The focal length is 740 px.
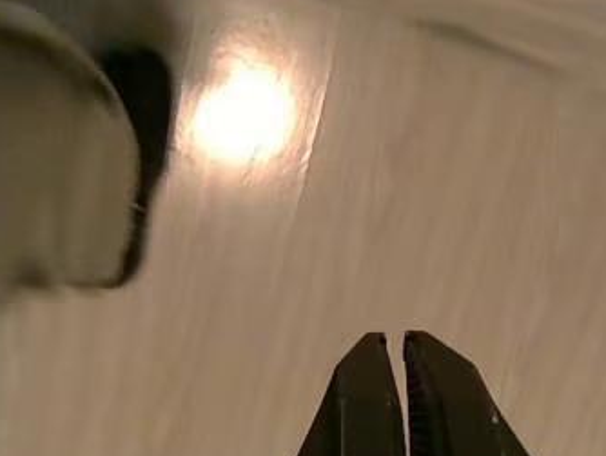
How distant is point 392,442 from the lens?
0.262 ft

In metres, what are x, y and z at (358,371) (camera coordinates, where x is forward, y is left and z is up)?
(0.092, -0.007, -0.018)

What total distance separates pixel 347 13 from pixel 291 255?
207mm

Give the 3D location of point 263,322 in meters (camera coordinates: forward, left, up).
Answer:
(0.659, 0.035, -0.085)

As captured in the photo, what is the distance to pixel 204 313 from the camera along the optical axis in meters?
0.65

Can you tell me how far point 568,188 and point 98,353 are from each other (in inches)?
17.44

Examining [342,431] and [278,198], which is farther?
[278,198]

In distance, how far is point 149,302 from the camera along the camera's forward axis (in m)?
0.63

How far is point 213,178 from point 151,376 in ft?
0.64

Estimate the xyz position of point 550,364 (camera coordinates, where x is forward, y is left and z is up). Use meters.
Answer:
(0.691, -0.238, -0.130)

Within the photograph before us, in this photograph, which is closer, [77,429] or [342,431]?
[342,431]

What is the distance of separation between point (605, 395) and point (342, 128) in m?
0.38

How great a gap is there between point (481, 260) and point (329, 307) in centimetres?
14.4

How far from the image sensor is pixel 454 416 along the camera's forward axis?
0.270 feet

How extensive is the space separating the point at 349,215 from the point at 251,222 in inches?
3.35

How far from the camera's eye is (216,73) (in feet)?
1.93

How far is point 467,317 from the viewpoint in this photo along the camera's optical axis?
2.188ft

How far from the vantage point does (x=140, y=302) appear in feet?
2.07

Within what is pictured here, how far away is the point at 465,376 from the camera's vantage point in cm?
9.0

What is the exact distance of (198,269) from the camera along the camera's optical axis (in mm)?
632

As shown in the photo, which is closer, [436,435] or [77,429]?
[436,435]
